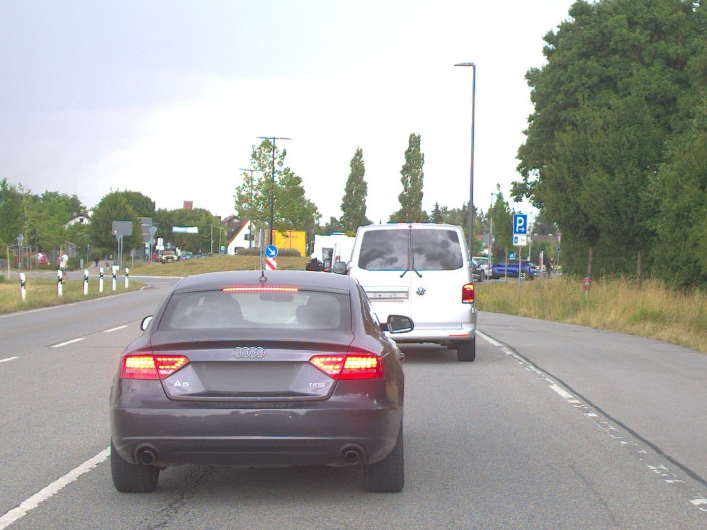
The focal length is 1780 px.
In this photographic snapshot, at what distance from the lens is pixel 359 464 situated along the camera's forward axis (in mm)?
10424

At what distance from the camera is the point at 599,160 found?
215 ft

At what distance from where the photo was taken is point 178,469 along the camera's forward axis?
1046 centimetres

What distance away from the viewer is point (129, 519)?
10277mm

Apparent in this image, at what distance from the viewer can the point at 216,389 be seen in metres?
10.2

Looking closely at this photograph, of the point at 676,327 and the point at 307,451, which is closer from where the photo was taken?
the point at 307,451

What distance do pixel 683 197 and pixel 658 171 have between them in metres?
8.36

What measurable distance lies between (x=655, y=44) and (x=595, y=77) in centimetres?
297

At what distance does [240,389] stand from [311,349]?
1.52 ft

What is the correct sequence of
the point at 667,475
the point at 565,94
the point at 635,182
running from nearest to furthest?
the point at 667,475 → the point at 635,182 → the point at 565,94

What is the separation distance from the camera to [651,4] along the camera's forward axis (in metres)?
79.5

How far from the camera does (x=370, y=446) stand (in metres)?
10.2

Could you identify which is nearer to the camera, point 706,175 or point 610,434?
point 610,434

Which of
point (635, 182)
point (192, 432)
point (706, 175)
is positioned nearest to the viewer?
point (192, 432)

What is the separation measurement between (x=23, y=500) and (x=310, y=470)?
6.52 ft

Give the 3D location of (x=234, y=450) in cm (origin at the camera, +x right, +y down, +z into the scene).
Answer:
(-68, 106, 1020)

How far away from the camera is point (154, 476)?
1077cm

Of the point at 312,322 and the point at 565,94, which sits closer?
the point at 312,322

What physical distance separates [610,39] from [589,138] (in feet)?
48.3

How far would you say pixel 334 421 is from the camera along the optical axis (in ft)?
33.3

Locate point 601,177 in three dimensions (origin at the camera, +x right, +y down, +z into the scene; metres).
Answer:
(9.09, -3.19, 64.87)

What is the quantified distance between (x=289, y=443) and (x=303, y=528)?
53 centimetres

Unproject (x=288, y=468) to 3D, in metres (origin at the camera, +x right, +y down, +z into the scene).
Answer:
(-0.37, 1.16, 10.21)
